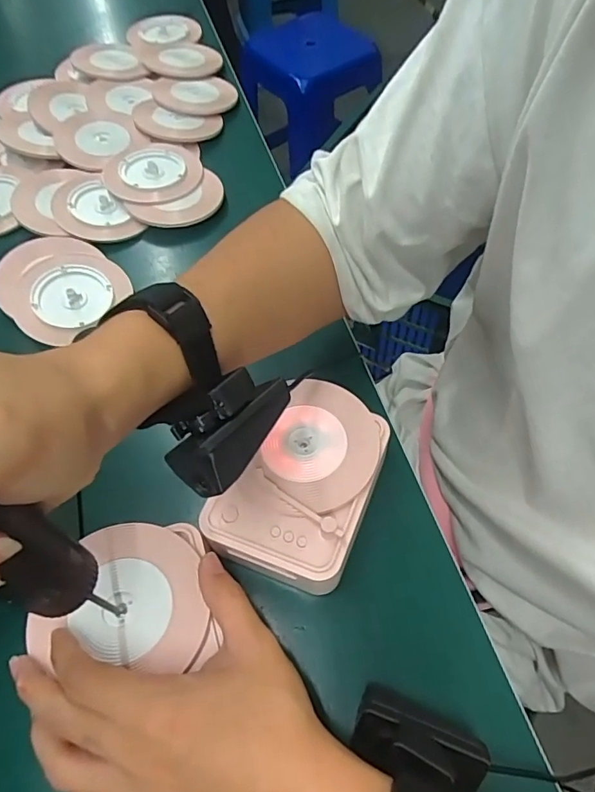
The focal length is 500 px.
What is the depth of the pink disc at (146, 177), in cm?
53.9
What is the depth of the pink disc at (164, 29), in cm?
71.0
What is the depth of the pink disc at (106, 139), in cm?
56.7
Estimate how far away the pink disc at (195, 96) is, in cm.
62.3
